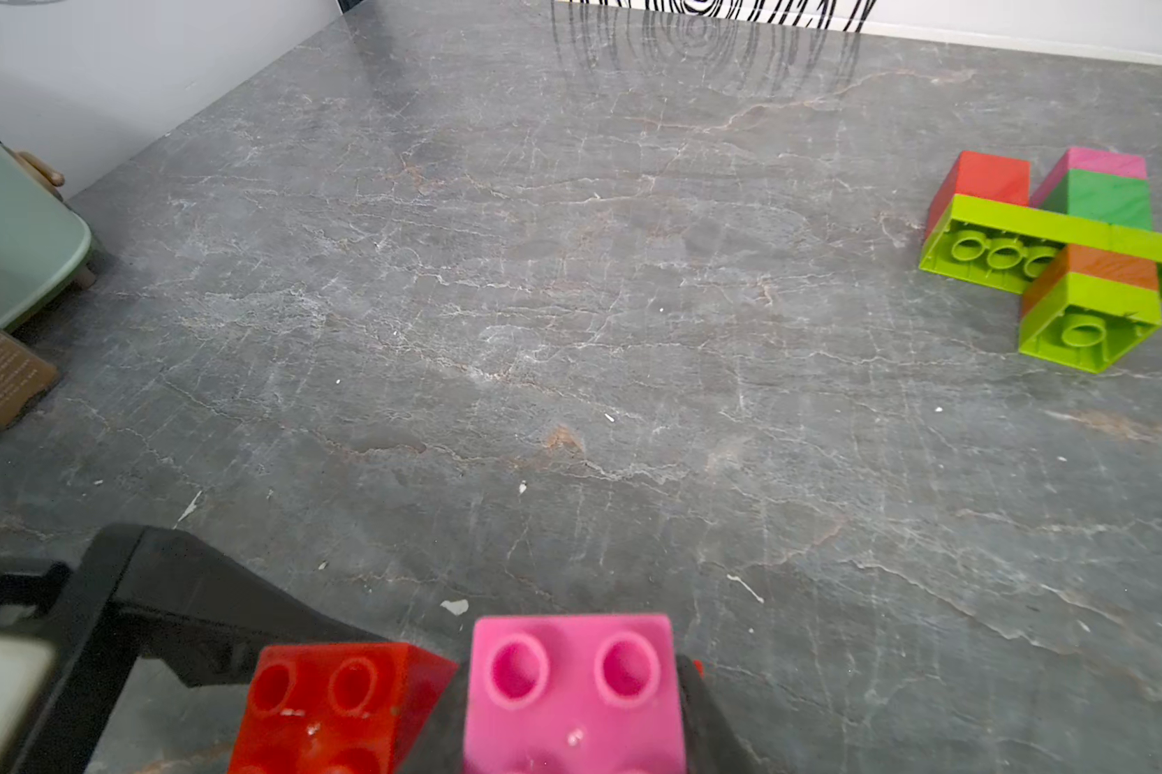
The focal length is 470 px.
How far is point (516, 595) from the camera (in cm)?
19.1
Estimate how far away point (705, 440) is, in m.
0.22
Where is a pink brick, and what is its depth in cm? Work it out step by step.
Pixel: (571, 724)
Edges: (465, 725), (684, 725)
Size in pixels = 684 - 465 = 219 px
Physical size ≈ 3.1 cm
Depth = focal length * physical size / size in pixels = 470 * 3.1 / 219 = 6.7 cm
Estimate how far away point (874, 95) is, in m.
0.35
